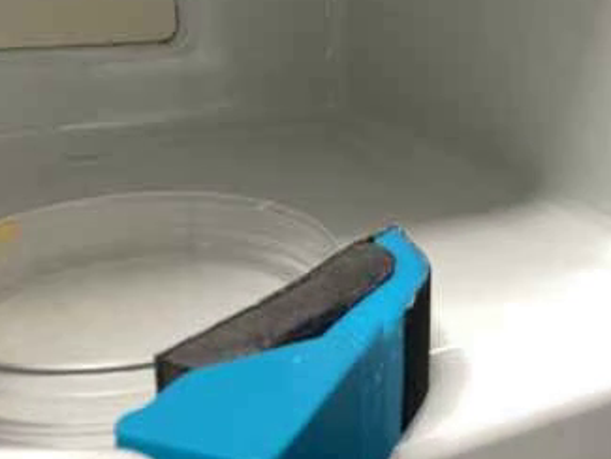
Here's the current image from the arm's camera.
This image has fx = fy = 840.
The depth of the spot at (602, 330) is 20.1 cm.
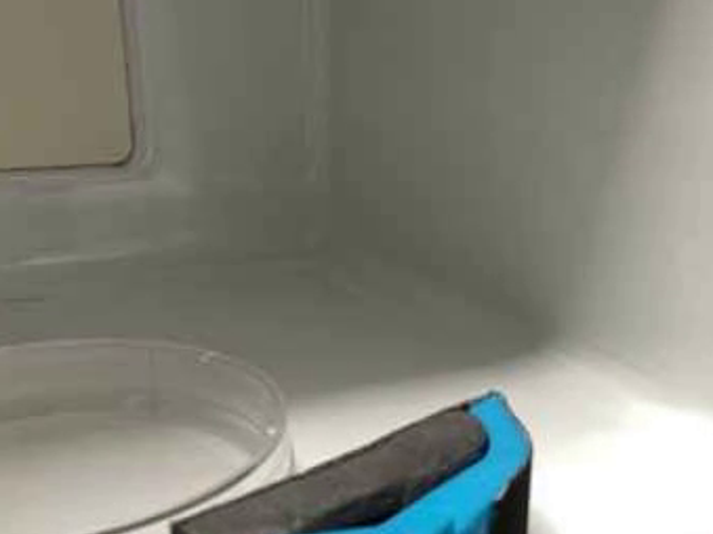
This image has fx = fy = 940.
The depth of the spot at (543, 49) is 26.2 cm.
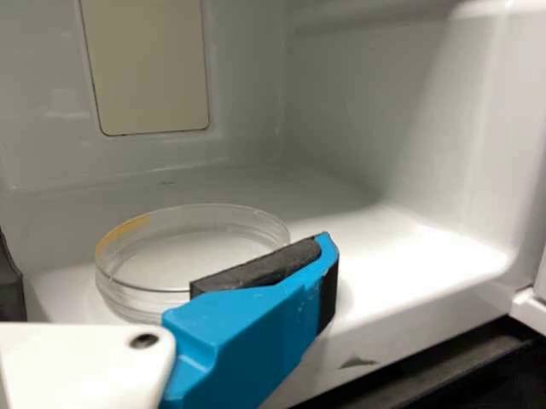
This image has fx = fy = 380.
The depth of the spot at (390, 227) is 24.9 cm.
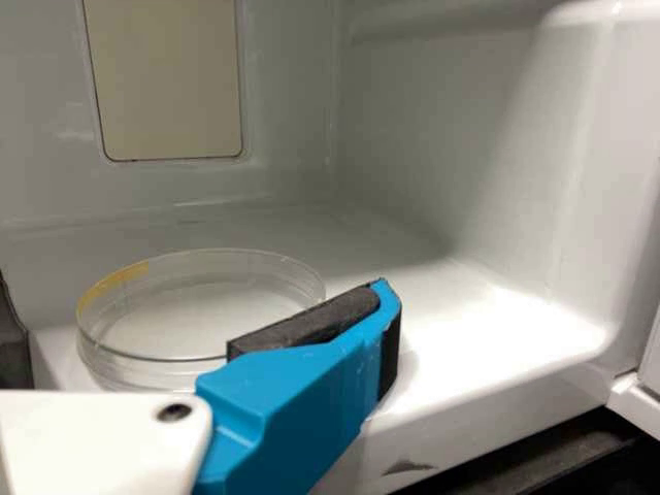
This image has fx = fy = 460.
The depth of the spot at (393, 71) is 30.2 cm.
